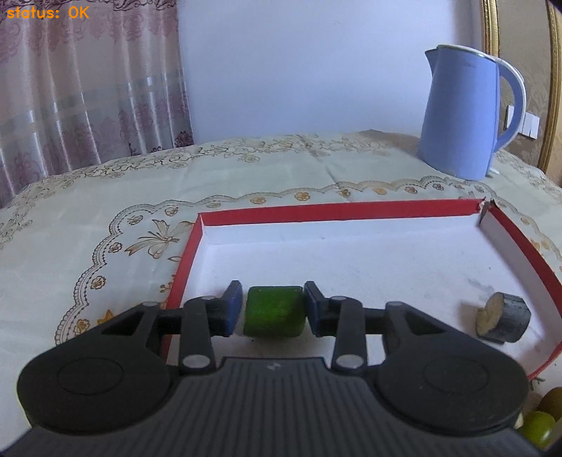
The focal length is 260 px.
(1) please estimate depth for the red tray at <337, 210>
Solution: roughly 23.3 cm
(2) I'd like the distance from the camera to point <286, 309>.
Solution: roughly 13.9 cm
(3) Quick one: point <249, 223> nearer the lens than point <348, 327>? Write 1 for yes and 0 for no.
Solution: 0
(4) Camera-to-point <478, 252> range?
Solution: roughly 21.0 cm
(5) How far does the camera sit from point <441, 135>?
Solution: roughly 36.6 cm
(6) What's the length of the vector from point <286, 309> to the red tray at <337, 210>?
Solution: roughly 12.2 cm
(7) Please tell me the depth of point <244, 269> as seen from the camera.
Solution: roughly 21.3 cm
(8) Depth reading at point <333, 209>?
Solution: roughly 23.3 cm
